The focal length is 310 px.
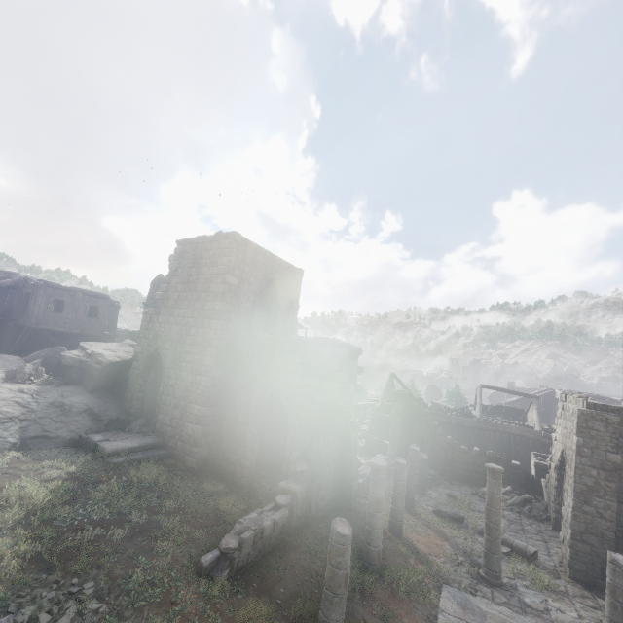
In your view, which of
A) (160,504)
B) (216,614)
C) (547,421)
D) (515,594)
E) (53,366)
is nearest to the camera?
(216,614)

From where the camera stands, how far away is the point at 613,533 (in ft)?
38.6

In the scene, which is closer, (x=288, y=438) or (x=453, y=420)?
(x=288, y=438)

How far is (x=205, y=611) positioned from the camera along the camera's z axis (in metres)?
6.67

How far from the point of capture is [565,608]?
10.4 meters

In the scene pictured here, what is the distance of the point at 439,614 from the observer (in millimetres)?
9062

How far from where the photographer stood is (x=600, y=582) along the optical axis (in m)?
11.7

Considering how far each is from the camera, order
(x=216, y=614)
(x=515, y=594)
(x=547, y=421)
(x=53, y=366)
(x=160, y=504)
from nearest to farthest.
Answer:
(x=216, y=614)
(x=160, y=504)
(x=515, y=594)
(x=53, y=366)
(x=547, y=421)

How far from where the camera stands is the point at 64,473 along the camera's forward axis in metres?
10.1

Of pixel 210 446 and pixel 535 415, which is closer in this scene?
pixel 210 446

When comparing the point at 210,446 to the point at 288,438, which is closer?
the point at 288,438

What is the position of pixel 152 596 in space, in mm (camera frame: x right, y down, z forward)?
(-3409, 6099, 6672)

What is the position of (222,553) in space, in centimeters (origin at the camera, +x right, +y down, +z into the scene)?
(-225, 611, 787)

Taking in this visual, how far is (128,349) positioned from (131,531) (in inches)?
514

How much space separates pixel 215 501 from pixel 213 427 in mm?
3298

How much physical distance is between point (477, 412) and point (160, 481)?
92.4ft

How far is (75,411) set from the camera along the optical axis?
14.1 metres

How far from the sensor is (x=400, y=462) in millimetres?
13211

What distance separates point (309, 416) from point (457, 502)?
13101mm

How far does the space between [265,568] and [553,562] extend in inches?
507

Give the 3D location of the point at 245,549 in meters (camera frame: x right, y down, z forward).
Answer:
(-1.70, 6.16, 8.06)

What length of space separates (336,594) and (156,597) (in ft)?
12.8

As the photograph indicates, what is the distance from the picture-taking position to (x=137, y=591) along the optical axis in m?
6.77
